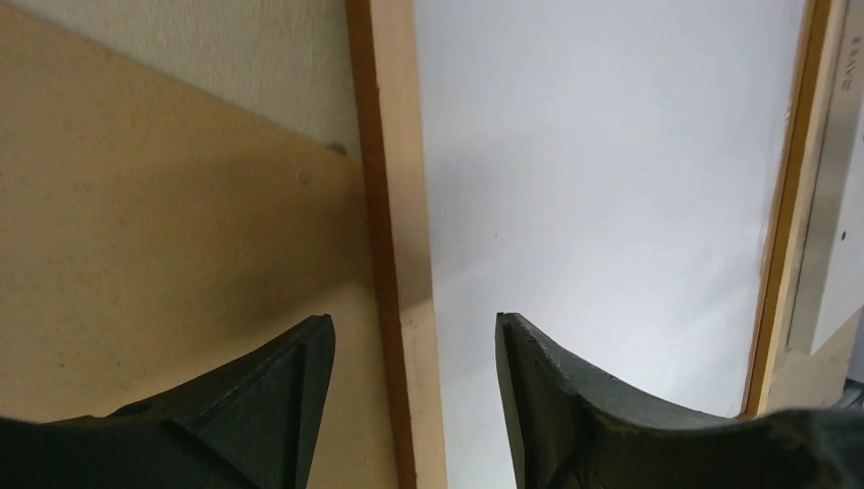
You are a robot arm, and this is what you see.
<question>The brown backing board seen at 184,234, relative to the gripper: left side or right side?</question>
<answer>Left.</answer>
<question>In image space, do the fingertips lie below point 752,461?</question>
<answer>No.</answer>
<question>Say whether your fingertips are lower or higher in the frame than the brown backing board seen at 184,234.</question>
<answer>Lower.</answer>
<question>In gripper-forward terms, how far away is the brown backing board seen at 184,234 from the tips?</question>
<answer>Approx. 1.5 cm.</answer>
